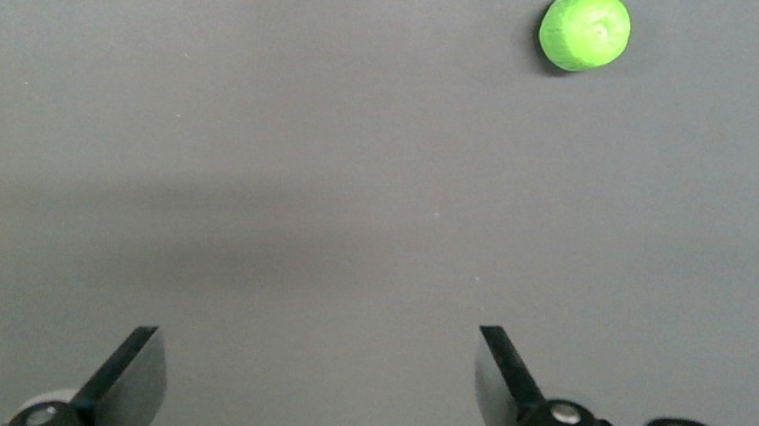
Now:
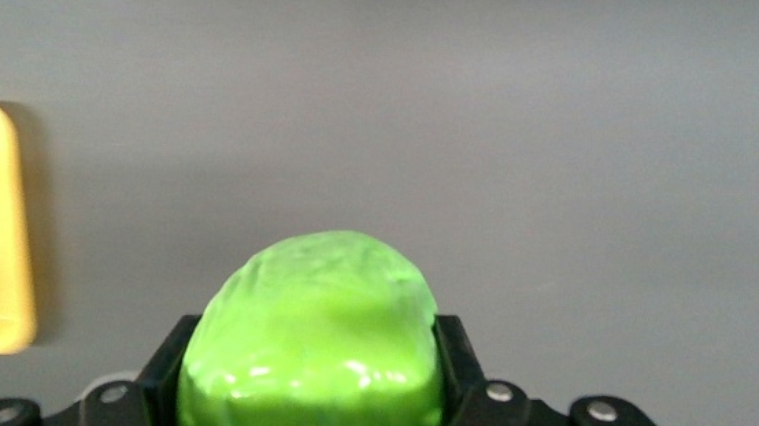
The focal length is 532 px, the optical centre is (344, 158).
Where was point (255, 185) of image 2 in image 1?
[156, 122]
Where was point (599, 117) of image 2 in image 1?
[475, 52]
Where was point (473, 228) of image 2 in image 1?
[362, 161]
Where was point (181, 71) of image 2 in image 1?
[83, 14]
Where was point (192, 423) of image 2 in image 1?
moved
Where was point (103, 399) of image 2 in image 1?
on the gripper
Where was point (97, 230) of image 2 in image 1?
[12, 168]
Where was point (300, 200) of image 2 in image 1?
[199, 136]
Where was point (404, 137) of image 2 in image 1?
[293, 74]
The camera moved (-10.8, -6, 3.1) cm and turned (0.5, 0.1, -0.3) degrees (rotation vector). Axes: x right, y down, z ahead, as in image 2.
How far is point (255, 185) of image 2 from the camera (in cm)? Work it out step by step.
In image 1: (156, 122)
Lens distortion: small
Without the rotation = (156, 122) rotated by (-0.5, -0.1, 0.3) degrees = (155, 126)
Disparity in x = 155 - 255 = -100 px
Pixels from centre = 155 - 344 = -189 px
Depth = (focal length * move right - pixels from centre * move ahead) / disparity = (532 * (-10.8) - (-189) * 3.1) / (-100) = (-5745.6 - (-585.9)) / (-100) = -5159.7 / (-100) = 51.6 cm
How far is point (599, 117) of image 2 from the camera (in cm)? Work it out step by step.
In image 1: (475, 52)
Lens distortion: small
Without the rotation = (475, 52) rotated by (-0.5, -0.1, 0.3) degrees = (474, 58)
Disparity in x = 474 - 599 = -125 px
Pixels from centre = 474 - 344 = 130 px
Depth = (focal length * move right - pixels from centre * move ahead) / disparity = (532 * (-10.8) - 130 * 3.1) / (-125) = (-5745.6 - 403) / (-125) = -6148.6 / (-125) = 49.2 cm
